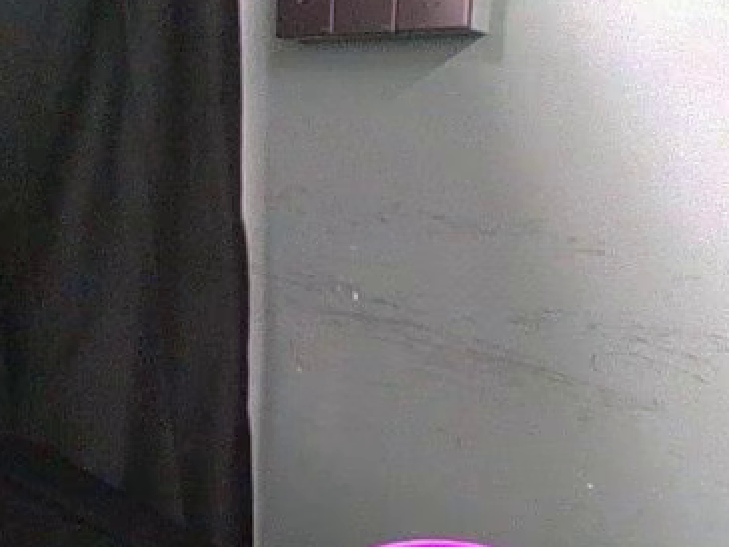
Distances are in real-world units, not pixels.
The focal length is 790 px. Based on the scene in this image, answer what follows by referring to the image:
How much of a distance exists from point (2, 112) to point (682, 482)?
789 mm

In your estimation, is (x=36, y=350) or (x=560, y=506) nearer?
(x=560, y=506)

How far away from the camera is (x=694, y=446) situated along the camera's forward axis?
27.52 inches

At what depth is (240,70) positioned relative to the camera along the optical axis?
40.41 inches

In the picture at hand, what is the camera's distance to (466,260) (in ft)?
2.748

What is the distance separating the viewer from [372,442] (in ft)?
3.098

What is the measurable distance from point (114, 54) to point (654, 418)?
2.327 feet

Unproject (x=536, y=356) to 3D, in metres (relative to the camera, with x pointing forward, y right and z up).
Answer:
(0.794, 0.175, -0.085)

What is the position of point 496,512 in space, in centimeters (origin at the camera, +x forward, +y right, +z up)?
(84.2, 14.5, -26.2)

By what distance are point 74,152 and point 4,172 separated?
79 millimetres

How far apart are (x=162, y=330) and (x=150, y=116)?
0.258 m

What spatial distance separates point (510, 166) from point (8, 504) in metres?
0.588

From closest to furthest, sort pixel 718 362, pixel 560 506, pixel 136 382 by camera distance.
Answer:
pixel 718 362
pixel 560 506
pixel 136 382

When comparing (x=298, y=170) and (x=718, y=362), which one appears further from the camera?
(x=298, y=170)

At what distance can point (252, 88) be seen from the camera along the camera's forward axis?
1.023 metres

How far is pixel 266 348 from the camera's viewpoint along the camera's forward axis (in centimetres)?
104.9

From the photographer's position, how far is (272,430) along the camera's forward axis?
1.058m

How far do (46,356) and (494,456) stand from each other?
52.9cm

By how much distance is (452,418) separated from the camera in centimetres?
86.6

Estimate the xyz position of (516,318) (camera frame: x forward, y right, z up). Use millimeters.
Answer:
(804, 156, -47)

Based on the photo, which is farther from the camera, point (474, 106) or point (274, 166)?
point (274, 166)

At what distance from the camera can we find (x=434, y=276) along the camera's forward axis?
0.864m

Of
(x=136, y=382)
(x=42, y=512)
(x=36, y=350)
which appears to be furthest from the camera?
(x=136, y=382)
